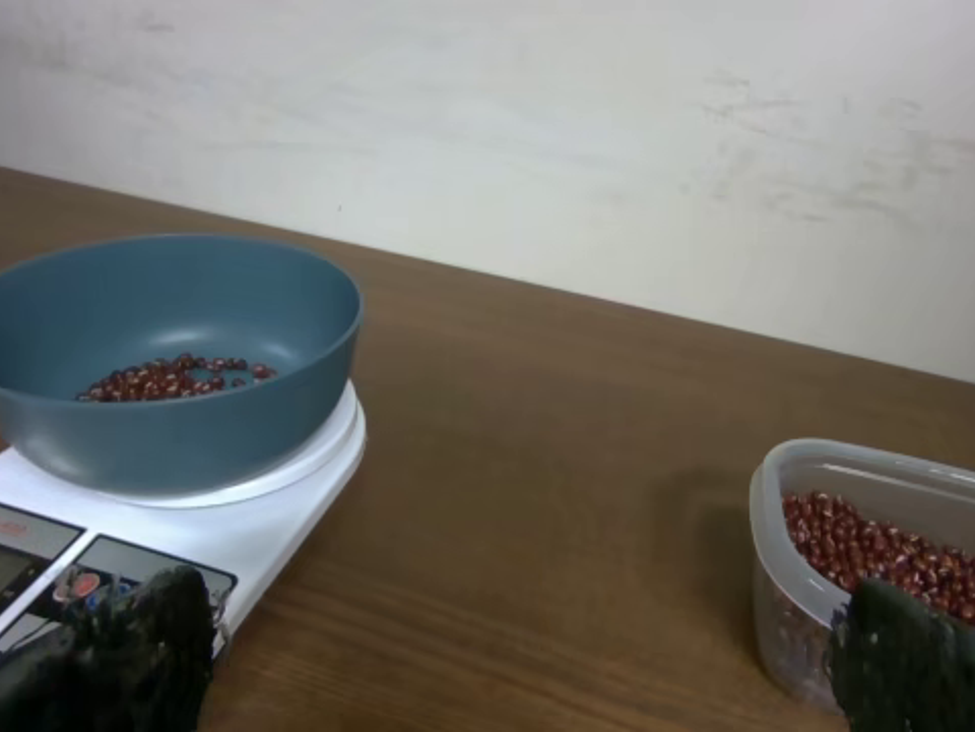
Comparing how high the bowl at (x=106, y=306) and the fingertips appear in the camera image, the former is higher.
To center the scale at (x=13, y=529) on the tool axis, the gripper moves 22.2cm left and 10.8cm down.
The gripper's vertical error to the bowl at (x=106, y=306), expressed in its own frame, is 4.5cm down.
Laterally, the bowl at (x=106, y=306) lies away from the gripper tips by 22.8cm left.
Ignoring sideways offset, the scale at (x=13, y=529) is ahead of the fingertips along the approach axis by 15.0cm.
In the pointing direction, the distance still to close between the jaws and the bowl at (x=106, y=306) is 25.5cm.
